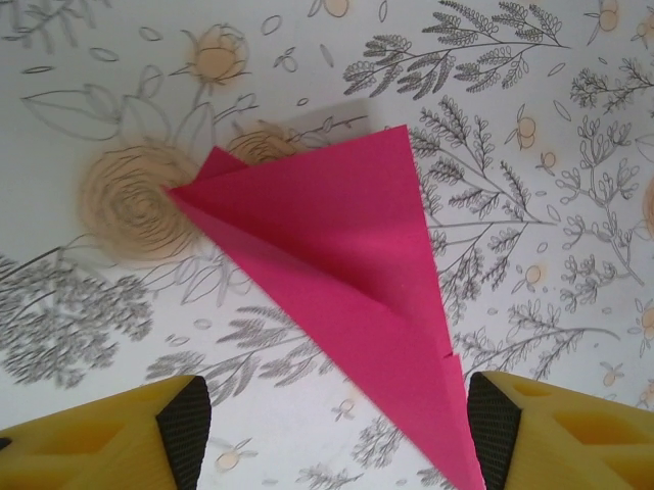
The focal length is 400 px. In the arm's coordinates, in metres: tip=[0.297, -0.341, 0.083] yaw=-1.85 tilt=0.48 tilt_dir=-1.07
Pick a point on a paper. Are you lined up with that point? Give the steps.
Paper: pixel (323, 225)
Going straight down, the gripper lands at: (278, 316)
Gap right in the image ≈ 0.018 m
Gap up in the image ≈ 0.035 m
Image right, in the arm's axes = (cos(yaw), sin(yaw)) = (cos(-1.85), sin(-1.85)) = (-0.276, -0.961)
Image up, in the arm's axes = (-sin(yaw), cos(yaw)) = (0.961, -0.276)
Move = gap right * image right + gap up * image up = 0.018 * (-0.276, -0.961) + 0.035 * (0.961, -0.276) = (0.029, -0.027) m
Target = tip + move = (0.297, -0.341) + (0.029, -0.027) = (0.326, -0.368) m
Length of the move = sqrt(0.029^2 + (-0.027)^2) = 0.040 m
Lined up (within 0.02 m)? 0.040 >= 0.02, so no
